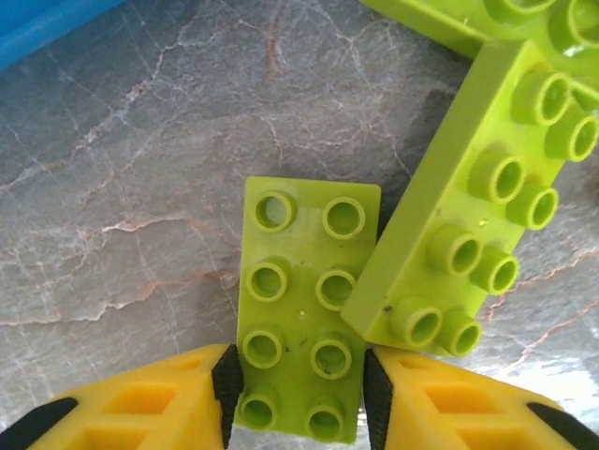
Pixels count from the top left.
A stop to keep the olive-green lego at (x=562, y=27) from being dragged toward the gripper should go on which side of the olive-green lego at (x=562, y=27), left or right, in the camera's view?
left
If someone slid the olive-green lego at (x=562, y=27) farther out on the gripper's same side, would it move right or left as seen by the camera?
right
